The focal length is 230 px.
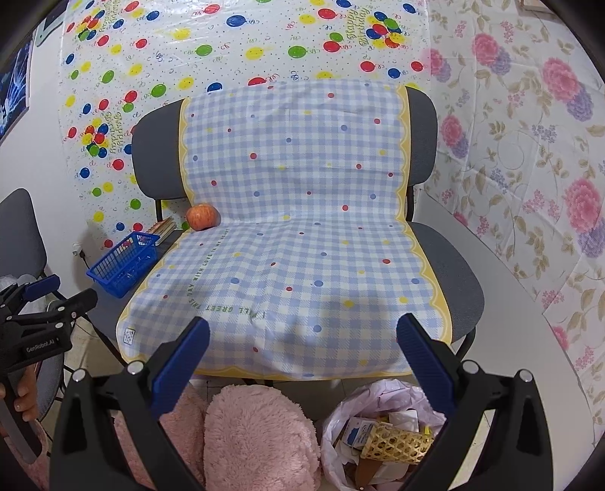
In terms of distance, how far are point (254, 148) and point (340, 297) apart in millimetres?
382

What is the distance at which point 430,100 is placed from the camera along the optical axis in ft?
1.412

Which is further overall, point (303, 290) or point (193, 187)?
point (193, 187)

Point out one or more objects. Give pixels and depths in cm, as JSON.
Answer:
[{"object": "grey padded chair", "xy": [450, 272], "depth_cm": 37.8}, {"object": "pale plastic trash bag", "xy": [382, 431], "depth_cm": 32.8}]

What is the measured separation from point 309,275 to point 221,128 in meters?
0.405

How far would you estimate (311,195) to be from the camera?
567mm

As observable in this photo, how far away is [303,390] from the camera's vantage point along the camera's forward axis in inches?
25.24

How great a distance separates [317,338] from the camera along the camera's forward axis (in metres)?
0.309

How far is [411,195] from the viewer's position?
21.73 inches

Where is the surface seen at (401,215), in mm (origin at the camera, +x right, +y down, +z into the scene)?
(260, -104, 566)

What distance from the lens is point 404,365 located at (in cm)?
31.1

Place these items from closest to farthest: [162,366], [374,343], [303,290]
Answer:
[162,366] < [374,343] < [303,290]

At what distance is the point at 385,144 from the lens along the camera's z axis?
0.486 metres

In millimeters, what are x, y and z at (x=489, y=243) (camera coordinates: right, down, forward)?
(542, -34, 514)

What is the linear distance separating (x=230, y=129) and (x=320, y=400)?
0.784 metres

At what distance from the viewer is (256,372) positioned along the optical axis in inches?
12.68

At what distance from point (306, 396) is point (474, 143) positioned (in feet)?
3.005

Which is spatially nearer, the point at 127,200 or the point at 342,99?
the point at 342,99
